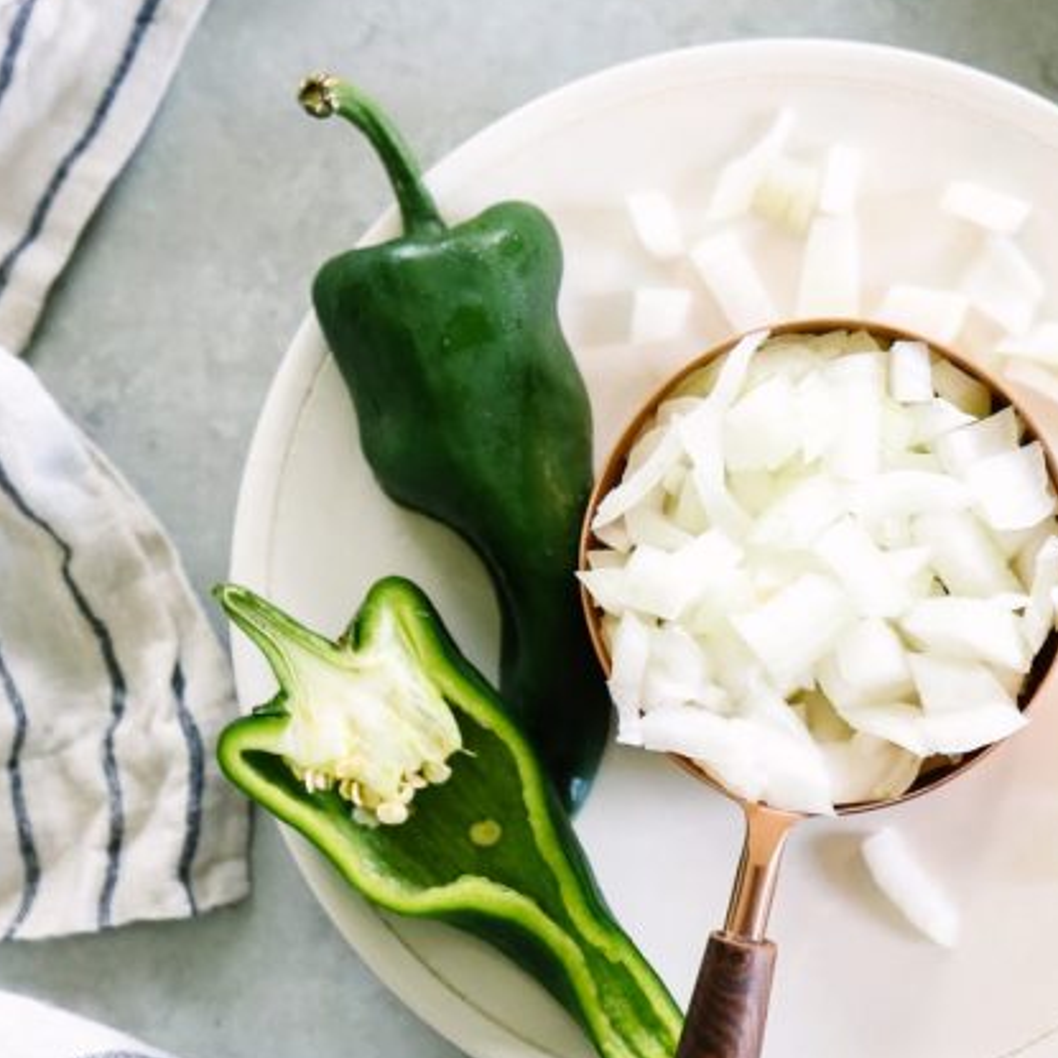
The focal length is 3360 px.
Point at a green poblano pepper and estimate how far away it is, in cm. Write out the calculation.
Position in the image: (478, 421)
Edge pixels: (358, 87), (582, 799)
Apparent size = sqrt((582 - 358)**2 + (799 - 87)**2) = 746 px
Real size ~ 14.1 cm
Distance from the camera = focal length * real size / apparent size = 3360 * 14.1 / 746 = 63.5 cm
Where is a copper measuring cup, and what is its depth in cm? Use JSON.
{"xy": [722, 1023], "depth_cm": 58.7}
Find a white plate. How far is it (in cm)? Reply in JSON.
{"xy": [1041, 786], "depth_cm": 64.9}
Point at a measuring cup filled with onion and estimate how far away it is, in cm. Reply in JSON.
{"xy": [799, 697], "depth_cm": 62.4}
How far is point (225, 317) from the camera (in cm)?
70.0
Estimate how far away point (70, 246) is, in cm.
69.7
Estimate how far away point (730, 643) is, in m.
0.615
